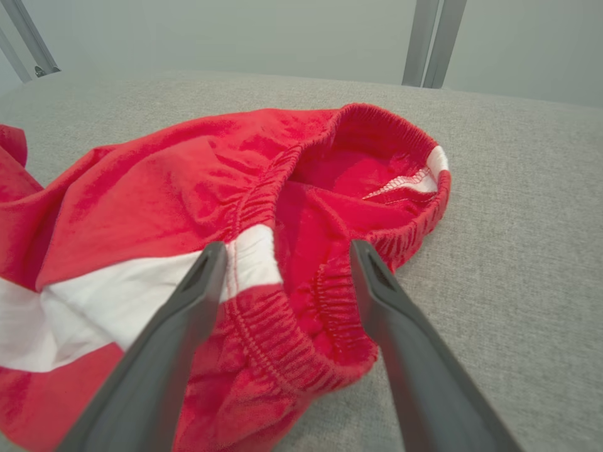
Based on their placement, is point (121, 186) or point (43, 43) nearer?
point (121, 186)

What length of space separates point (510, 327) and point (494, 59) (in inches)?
21.62

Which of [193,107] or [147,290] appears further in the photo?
[193,107]

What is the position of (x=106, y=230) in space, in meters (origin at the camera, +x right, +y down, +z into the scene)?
(-0.085, 0.002, 0.130)

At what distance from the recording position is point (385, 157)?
0.212m

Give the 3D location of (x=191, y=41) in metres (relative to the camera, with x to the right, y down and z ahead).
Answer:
(-0.240, -0.406, 0.659)

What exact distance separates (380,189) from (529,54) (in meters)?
0.513

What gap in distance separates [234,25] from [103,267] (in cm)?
65.2

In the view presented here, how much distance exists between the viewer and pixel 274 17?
22.81 inches

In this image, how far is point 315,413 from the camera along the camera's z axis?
128 millimetres

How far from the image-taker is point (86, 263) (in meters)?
0.119

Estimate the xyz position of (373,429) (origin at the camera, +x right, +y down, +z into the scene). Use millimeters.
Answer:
(28, 80, 125)

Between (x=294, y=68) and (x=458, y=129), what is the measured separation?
1.542ft

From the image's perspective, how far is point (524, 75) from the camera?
0.533 metres

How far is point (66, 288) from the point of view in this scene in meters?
0.116

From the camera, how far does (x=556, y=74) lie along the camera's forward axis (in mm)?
518

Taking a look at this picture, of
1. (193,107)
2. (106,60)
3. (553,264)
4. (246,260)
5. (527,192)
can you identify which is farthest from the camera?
(106,60)

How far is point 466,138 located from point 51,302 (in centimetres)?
28.8

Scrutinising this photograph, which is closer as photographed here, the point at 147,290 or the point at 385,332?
the point at 385,332

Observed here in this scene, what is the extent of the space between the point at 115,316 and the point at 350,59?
2.048ft

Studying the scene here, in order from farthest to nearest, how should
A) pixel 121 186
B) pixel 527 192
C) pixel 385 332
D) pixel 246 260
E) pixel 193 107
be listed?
pixel 193 107 > pixel 527 192 > pixel 121 186 > pixel 246 260 > pixel 385 332

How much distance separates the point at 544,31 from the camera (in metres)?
0.484

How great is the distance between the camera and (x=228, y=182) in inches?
5.22
